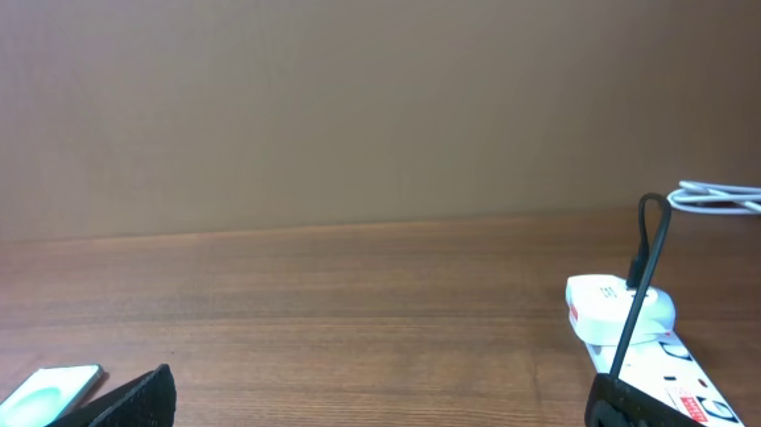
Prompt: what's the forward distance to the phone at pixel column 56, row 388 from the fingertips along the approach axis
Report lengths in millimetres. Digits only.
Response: 208

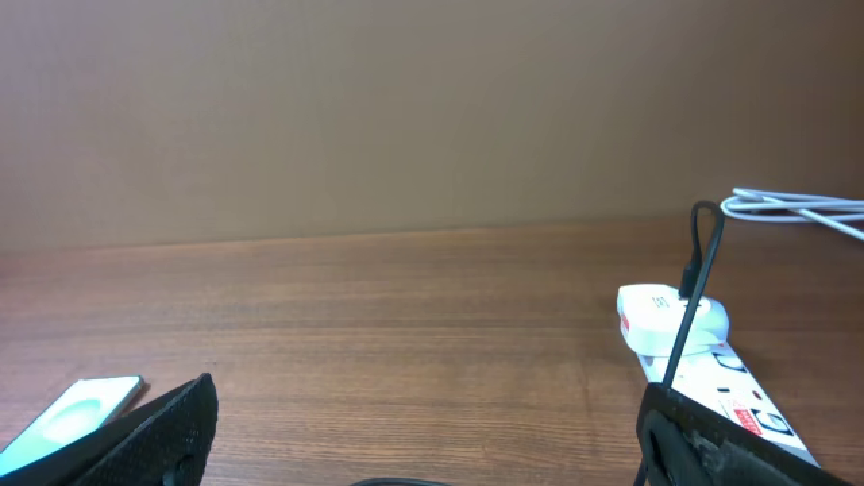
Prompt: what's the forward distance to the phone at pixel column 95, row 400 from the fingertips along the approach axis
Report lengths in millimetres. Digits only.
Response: 207

